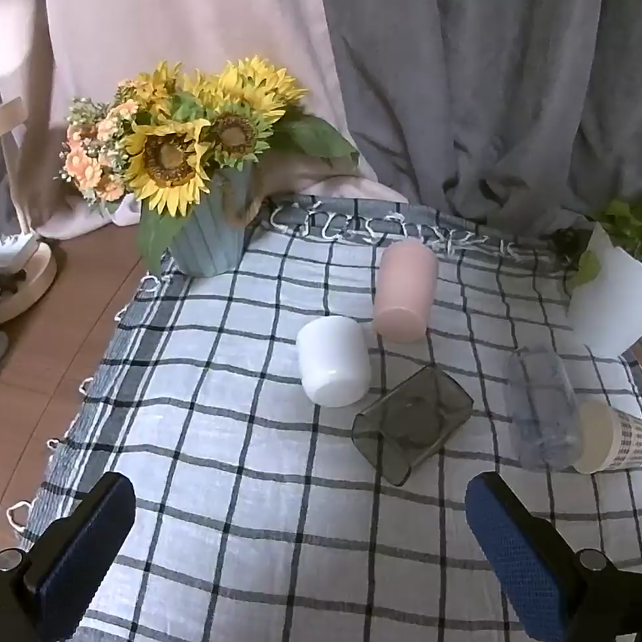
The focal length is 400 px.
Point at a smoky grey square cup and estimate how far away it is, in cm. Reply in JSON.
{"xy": [411, 422], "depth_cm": 35.1}
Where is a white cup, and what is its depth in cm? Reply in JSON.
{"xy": [335, 360], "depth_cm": 34.8}
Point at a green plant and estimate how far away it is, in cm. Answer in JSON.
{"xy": [632, 283], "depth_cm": 33.6}
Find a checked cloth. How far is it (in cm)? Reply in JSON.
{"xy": [279, 545], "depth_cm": 29.7}
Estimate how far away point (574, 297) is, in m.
0.45
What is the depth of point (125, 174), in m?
0.31
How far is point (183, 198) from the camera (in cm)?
33.9
